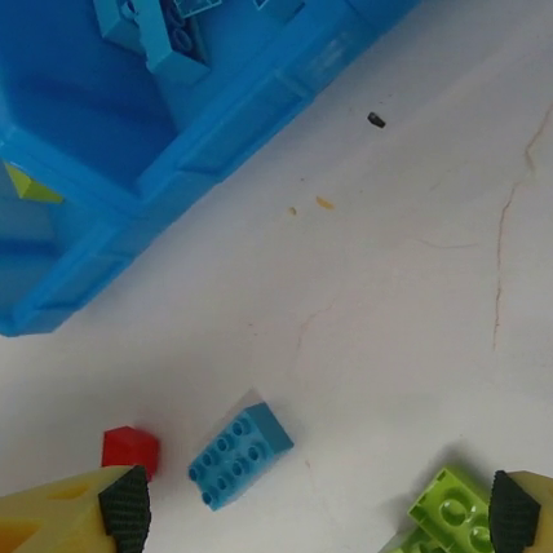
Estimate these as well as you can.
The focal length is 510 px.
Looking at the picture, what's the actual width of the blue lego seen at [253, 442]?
3.3cm
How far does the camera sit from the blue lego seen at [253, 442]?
28.0cm
